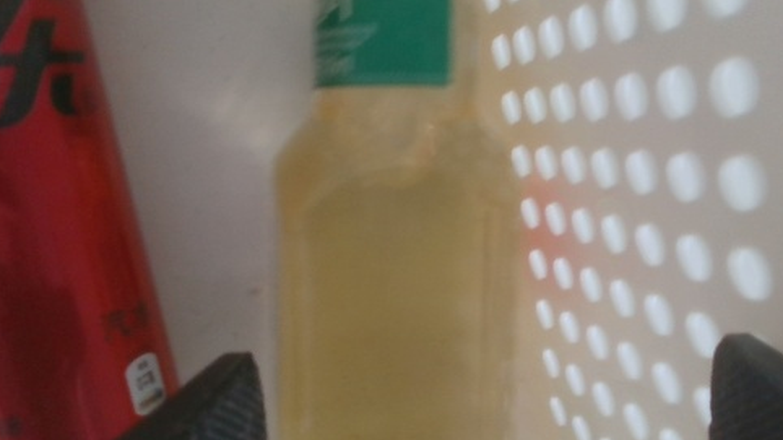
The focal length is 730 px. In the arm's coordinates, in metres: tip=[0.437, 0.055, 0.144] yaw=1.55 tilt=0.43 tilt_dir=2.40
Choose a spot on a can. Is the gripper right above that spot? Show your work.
Can: pixel (30, 213)
Going straight down, the gripper lands at: (443, 358)
Offset right in the picture ≈ -0.079 m
Offset up in the picture ≈ 0.032 m
Picture right, in the arm's axes = (cos(yaw), sin(yaw)) = (cos(1.55), sin(1.55)) = (0.021, 1.000)
Picture up, in the arm's axes = (-sin(yaw), cos(yaw)) = (-1.000, 0.021)
Move = offset right × picture right + offset up × picture up = -0.079 × (0.021, 1.000) + 0.032 × (-1.000, 0.021) = (-0.034, -0.078) m
New position = tip + move = (0.437, 0.055) + (-0.034, -0.078) = (0.403, -0.023) m
Length of the move = √((-0.034)² + (-0.078)²) = 0.085 m
Lined up (within 0.02 m)? 0.085 ≥ 0.02, so no
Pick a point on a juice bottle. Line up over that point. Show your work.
Juice bottle: pixel (389, 247)
Going straight down, the gripper lands at: (443, 358)
Offset right in the picture ≈ -0.010 m
Offset up in the picture ≈ 0.024 m
Picture right, in the arm's axes = (cos(yaw), sin(yaw)) = (cos(1.55), sin(1.55)) = (0.021, 1.000)
Picture up, in the arm's axes = (-sin(yaw), cos(yaw)) = (-1.000, 0.021)
Move = offset right × picture right + offset up × picture up = -0.010 × (0.021, 1.000) + 0.024 × (-1.000, 0.021) = (-0.024, -0.009) m
New position = tip + move = (0.437, 0.055) + (-0.024, -0.009) = (0.413, 0.046) m
Length of the move = √((-0.024)² + (-0.009)²) = 0.026 m
Already lined up (within 0.02 m)? 0.026 ≥ 0.02, so no
